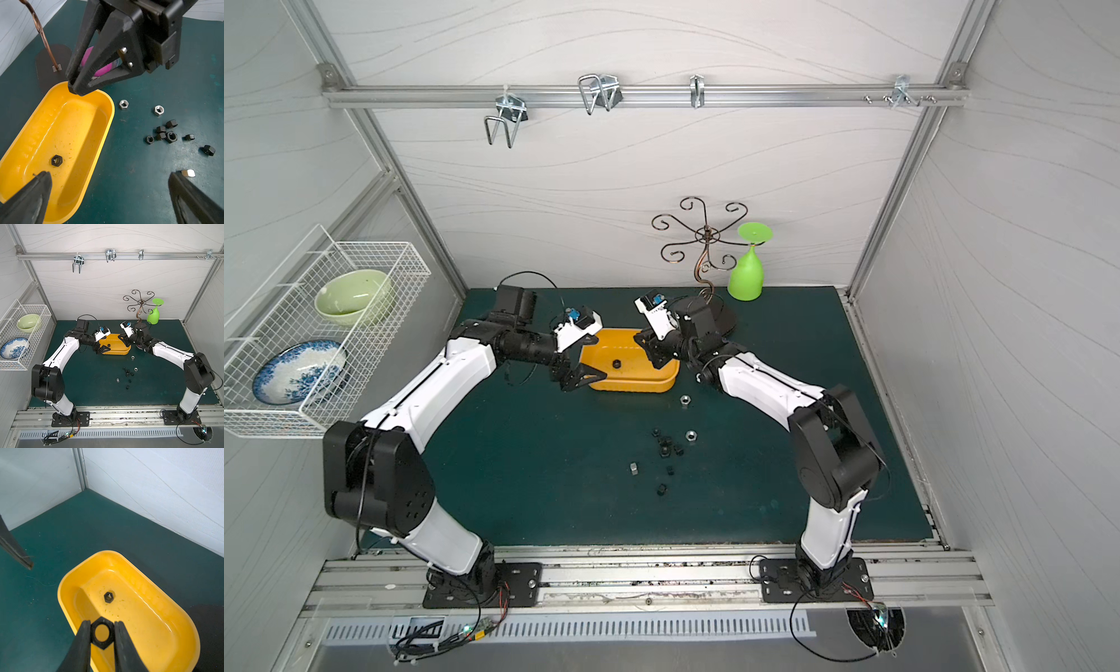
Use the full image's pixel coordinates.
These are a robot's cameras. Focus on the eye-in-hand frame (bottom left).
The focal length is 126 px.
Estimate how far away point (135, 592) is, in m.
0.31
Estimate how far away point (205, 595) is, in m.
0.30
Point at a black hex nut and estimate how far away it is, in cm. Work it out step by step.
Position in the image: (102, 645)
Opposite edges: (92, 642), (112, 622)
Size in pixels = sqrt((112 - 92)^2 + (642 - 622)^2) = 28 px
Physical size ≈ 1.7 cm
Distance = focal length * physical size / size in pixels = 126 * 1.7 / 28 = 7.6 cm
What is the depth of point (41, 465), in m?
0.48
